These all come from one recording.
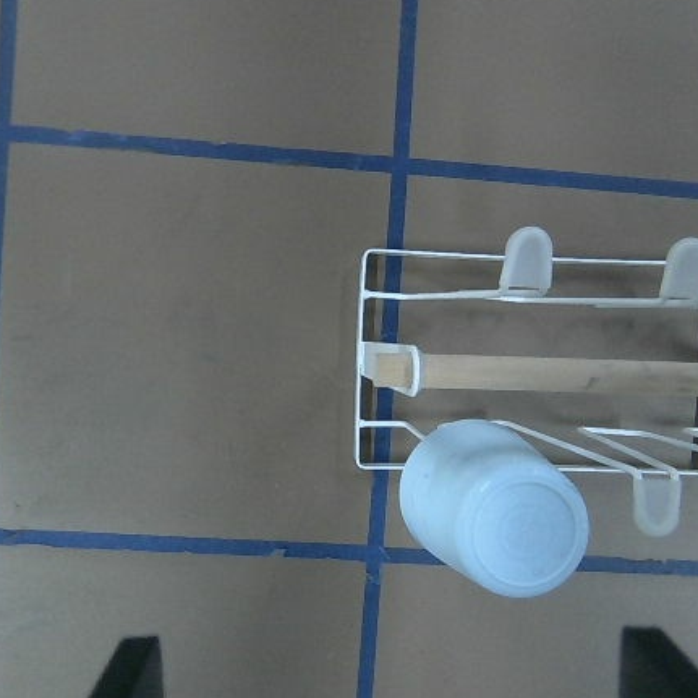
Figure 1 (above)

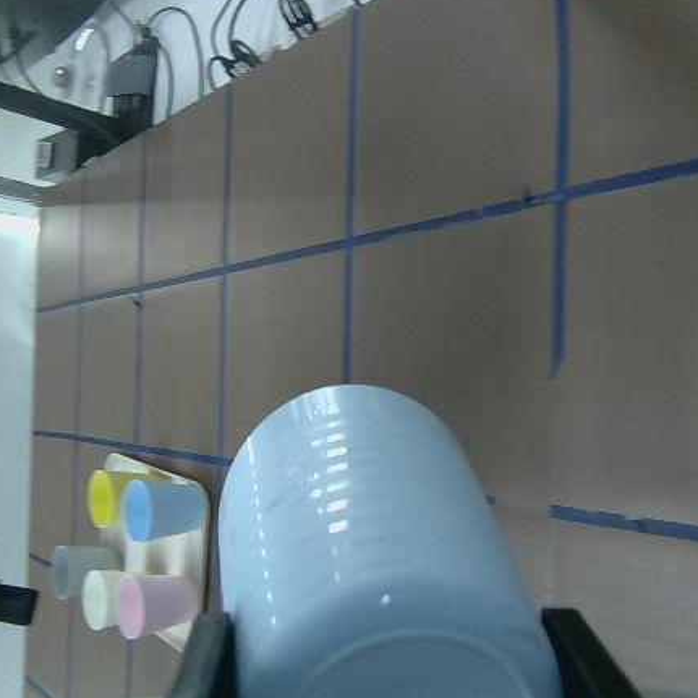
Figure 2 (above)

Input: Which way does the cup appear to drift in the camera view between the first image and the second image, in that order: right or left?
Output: left
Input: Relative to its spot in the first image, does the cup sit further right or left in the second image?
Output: left
